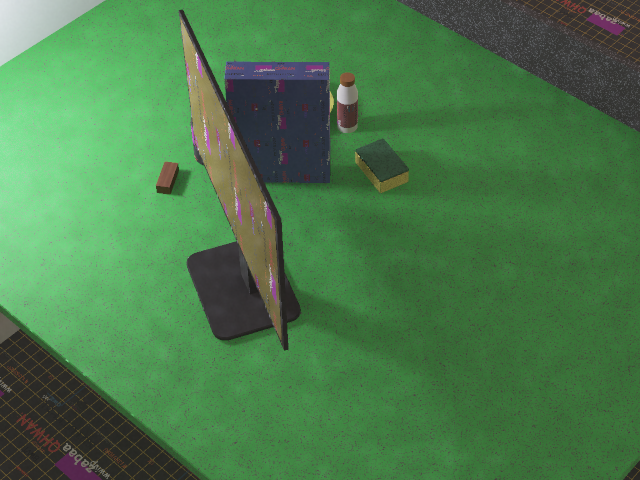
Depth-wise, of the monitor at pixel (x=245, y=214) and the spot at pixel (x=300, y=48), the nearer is the monitor at pixel (x=245, y=214).
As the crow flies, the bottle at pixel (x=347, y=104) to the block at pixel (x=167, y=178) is 0.40m.
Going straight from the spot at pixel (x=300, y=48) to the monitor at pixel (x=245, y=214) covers 0.83m.
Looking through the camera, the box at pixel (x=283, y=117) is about 2.49m away.
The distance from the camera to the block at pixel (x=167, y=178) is 2.61m.
